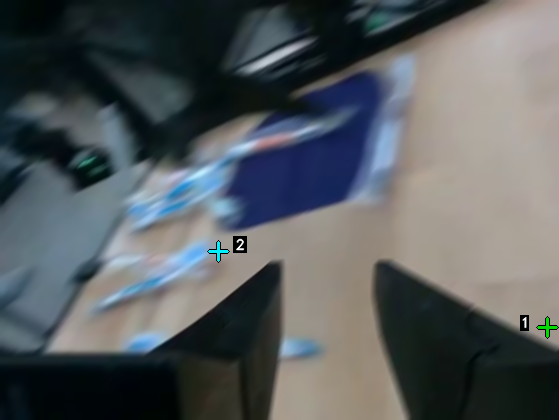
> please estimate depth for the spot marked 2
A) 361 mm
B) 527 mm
A
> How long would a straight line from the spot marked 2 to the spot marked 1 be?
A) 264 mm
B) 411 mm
A
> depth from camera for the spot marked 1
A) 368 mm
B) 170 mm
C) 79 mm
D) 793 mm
B
